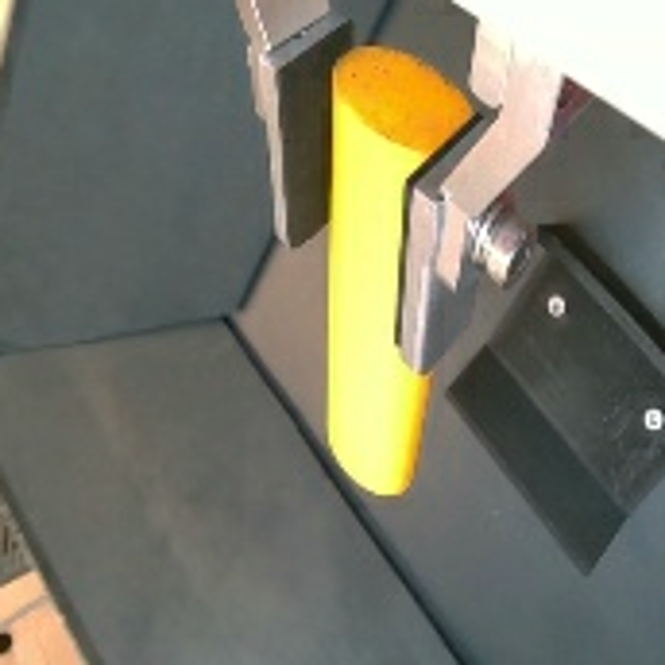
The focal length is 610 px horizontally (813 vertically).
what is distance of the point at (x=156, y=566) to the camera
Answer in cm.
The camera is 46.0 cm from the point at (x=156, y=566).
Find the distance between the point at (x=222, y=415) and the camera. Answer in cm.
Around 50.0 cm.
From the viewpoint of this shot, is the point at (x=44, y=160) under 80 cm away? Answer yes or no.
Yes.
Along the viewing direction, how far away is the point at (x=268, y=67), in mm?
It's roughly 128 mm from the lens.
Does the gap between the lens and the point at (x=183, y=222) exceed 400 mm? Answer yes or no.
Yes.
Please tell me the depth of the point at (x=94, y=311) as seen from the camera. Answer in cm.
It's about 51.1 cm away.
